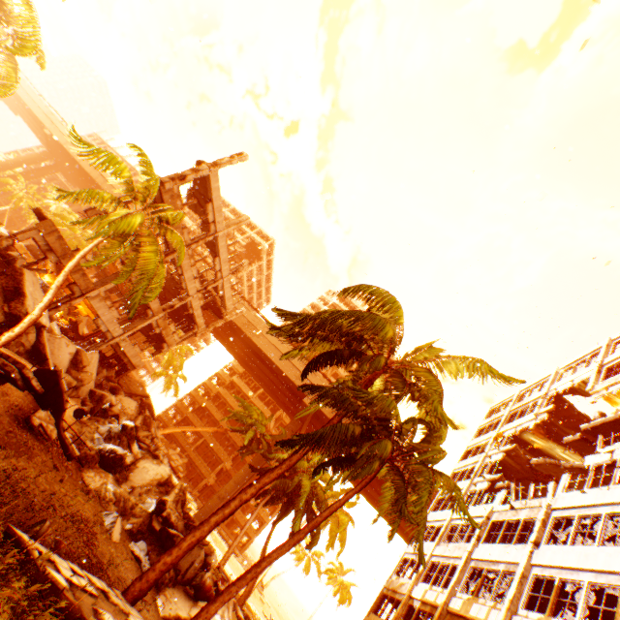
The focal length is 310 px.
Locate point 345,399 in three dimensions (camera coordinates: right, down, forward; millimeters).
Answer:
(972, 2464, 8523)

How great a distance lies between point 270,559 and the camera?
713cm

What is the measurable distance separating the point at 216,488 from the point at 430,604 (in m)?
38.8

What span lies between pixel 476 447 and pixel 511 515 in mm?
13392

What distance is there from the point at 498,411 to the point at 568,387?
12658mm

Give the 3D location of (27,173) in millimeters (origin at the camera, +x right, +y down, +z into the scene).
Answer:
(-54599, -26316, 59938)

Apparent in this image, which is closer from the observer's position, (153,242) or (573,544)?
(153,242)

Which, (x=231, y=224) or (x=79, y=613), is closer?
(x=79, y=613)

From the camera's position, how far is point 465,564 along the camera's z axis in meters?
18.0

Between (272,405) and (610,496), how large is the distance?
44.6m

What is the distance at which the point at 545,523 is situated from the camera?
50.2 ft

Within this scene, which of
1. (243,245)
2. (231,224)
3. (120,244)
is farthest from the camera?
(243,245)

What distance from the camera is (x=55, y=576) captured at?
536 cm

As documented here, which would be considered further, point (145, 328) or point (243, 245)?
point (243, 245)

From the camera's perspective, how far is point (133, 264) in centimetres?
1282

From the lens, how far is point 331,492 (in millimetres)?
35094

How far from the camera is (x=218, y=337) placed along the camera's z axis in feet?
167

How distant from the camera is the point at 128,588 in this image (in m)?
8.07

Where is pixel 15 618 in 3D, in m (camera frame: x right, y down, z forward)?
(-4.27, 4.48, 4.50)

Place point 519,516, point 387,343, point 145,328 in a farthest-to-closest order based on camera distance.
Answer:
1. point 145,328
2. point 519,516
3. point 387,343

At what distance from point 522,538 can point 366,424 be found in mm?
18798

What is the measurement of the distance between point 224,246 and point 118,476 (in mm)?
16344

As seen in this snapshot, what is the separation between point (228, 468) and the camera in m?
49.8
